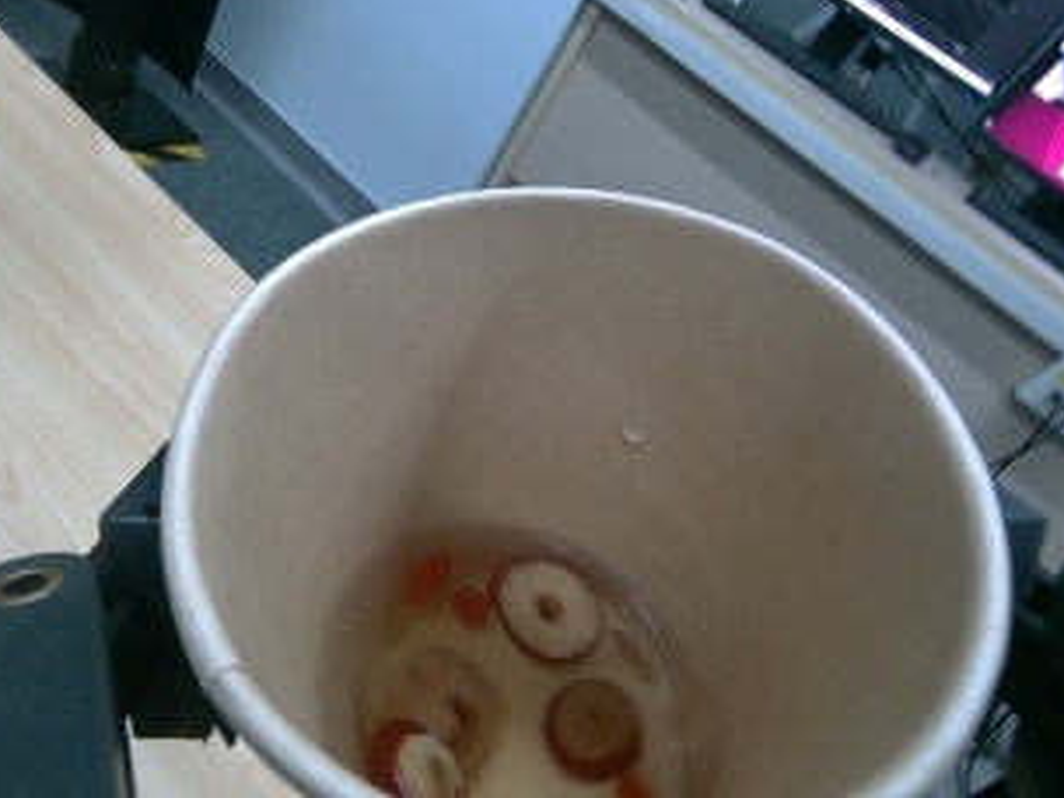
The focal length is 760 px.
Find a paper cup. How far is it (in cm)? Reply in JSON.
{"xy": [586, 498], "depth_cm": 13.2}
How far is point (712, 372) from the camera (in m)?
0.102
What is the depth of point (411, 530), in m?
0.128
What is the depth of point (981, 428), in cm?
118.0
